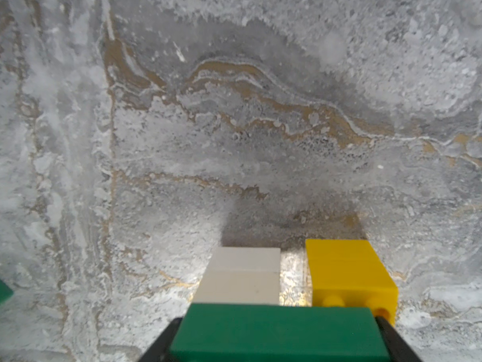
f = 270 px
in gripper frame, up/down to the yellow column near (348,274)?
12 mm up
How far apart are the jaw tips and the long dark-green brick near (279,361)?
About 24 mm
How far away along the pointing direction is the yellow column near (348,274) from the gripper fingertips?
About 15 mm
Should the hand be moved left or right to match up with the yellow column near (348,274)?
Right
